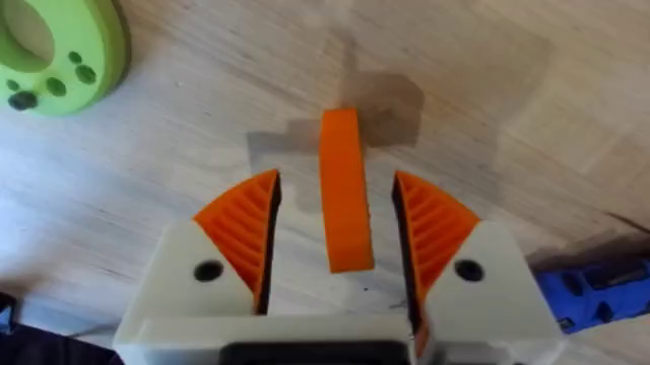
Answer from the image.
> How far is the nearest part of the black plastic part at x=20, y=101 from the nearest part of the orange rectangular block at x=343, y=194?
15 cm
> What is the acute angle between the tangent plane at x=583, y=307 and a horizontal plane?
25 degrees
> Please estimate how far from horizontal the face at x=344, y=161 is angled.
66 degrees
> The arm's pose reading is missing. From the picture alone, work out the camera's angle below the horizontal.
56 degrees
